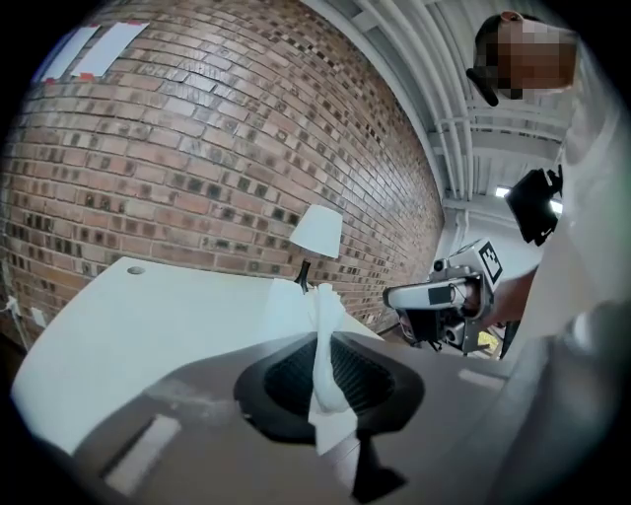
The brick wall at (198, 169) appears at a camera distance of 37.8 cm.
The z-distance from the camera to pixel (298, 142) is 55.3 cm.
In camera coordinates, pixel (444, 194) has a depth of 213.9 cm.
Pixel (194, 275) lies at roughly 42.0 cm from the camera.
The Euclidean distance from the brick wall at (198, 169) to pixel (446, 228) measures 381.2 cm.
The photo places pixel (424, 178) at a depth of 143.5 cm.
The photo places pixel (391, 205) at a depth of 112.1 cm.
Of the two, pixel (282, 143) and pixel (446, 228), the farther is pixel (446, 228).
